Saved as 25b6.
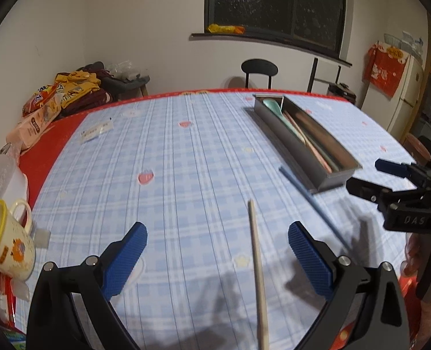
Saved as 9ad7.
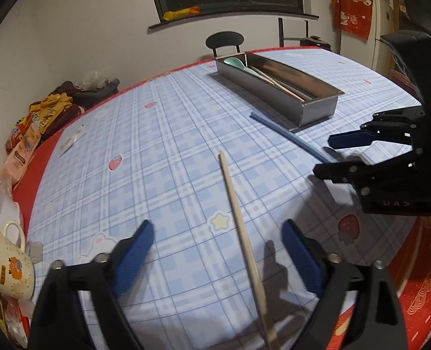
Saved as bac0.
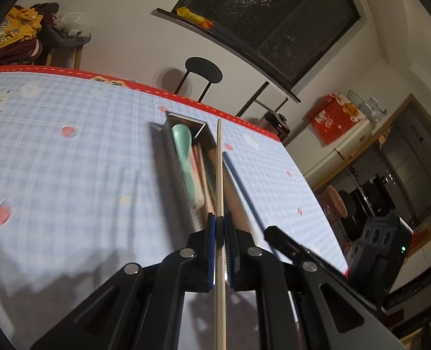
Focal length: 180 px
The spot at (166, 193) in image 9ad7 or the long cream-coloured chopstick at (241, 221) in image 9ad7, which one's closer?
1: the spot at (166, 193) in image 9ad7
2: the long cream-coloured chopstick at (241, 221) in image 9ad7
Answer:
2
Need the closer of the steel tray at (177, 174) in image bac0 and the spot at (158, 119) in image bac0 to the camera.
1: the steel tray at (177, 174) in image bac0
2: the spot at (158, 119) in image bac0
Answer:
1
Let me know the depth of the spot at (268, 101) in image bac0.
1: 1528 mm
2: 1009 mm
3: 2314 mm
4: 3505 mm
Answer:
1
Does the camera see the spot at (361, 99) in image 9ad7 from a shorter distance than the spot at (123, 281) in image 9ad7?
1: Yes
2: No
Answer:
2
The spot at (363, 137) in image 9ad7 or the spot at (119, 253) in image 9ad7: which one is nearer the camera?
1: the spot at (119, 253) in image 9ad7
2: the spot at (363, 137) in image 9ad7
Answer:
1
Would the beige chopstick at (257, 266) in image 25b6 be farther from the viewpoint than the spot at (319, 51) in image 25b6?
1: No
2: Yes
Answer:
1
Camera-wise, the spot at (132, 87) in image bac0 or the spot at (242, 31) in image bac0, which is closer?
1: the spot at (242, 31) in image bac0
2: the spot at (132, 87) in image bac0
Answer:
2
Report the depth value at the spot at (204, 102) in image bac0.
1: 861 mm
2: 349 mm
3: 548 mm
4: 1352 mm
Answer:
4
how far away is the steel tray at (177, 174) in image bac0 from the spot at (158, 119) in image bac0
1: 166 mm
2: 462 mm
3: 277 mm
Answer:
1
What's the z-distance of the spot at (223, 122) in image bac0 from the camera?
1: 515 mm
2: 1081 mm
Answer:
1
